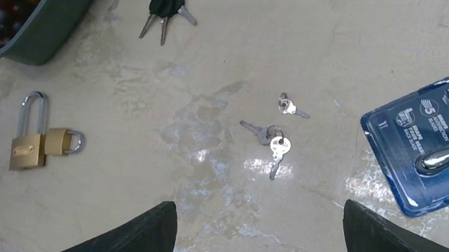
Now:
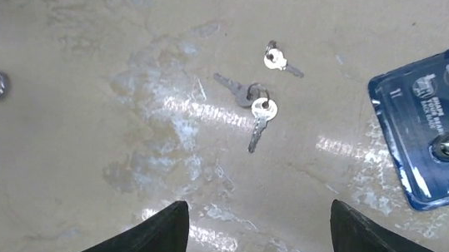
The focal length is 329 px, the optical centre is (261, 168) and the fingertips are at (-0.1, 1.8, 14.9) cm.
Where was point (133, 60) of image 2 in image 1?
[178, 115]
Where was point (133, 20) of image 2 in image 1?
[178, 86]
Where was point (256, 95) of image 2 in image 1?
[273, 135]
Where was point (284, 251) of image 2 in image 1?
out of view
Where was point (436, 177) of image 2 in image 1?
[422, 189]
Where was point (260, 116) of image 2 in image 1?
[277, 150]
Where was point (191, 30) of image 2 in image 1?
[221, 89]
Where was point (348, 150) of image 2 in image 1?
[349, 172]
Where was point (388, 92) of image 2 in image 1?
[377, 125]
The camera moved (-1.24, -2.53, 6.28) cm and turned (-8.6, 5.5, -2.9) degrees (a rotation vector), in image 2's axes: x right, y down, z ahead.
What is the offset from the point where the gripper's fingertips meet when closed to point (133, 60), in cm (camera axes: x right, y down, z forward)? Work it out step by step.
Same point in image 1: (178, 115)
Lens distortion: small
With the camera's turn undone = (178, 115) rotated by (8.6, -5.5, 2.9) degrees = (144, 55)
Shift in x = 144 − 133 = 11 px
Pixels from centre = 144 − 261 = -117 px
Depth = (focal length × move right − pixels from centre × move ahead) ÷ shift = (329 × (-1.24) − (-117) × 6.28) ÷ 11 = (-407.96 − (-734.76)) ÷ 11 = 326.8 ÷ 11 = 29.7 cm
Right of the camera ≈ -11.7 cm
Down from the camera ≈ -9.9 cm
From the fingertips = (right, down, depth) − fingertips = (-11.7, -9.9, 29.7) − (-0.1, 1.8, 14.9) = (-11.6, -11.7, 14.8) cm
Would closing now pinch that exact spot? no
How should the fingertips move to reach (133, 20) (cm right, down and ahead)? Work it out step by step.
Same point in image 1: (178, 86)
Lens distortion: small
With the camera's turn undone = (178, 86) rotated by (8.6, -5.5, 2.9) degrees = (144, 22)
Shift in x = 144 − 133 = 11 px
Pixels from centre = 144 − 261 = -117 px
Depth = (focal length × move right − pixels from centre × move ahead) ÷ shift = (329 × (-1.24) − (-117) × 6.28) ÷ 11 = (-407.96 − (-734.76)) ÷ 11 = 326.8 ÷ 11 = 29.7 cm
Right of the camera ≈ -11.7 cm
Down from the camera ≈ -13.6 cm
From the fingertips = (right, down, depth) − fingertips = (-11.7, -13.6, 29.7) − (-0.1, 1.8, 14.9) = (-11.6, -15.4, 14.8) cm
Would closing now pinch that exact spot? no
